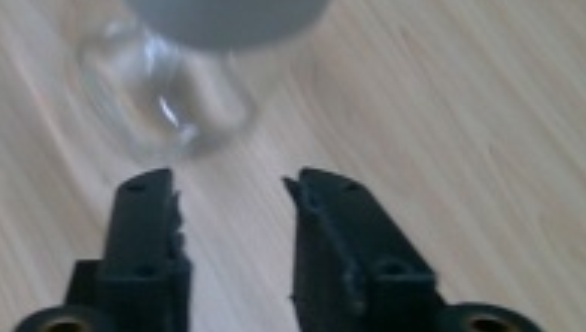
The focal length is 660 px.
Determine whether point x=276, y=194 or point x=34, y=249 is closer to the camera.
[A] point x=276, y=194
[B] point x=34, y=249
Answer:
[B]
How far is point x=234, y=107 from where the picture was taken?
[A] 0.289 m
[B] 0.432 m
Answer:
[A]
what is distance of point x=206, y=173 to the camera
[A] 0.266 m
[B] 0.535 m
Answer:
[A]
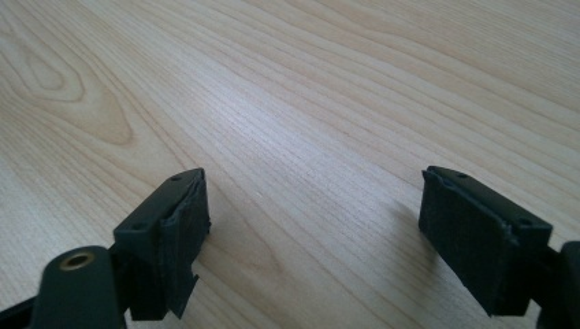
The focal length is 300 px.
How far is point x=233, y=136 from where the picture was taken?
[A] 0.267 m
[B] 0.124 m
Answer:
[B]
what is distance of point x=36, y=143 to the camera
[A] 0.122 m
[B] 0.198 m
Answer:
[A]
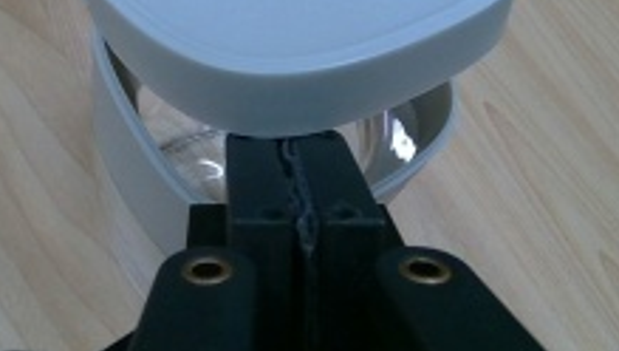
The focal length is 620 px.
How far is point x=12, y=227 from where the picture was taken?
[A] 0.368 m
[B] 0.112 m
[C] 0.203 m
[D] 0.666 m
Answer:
[C]
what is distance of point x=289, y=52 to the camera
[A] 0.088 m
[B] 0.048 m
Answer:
[A]
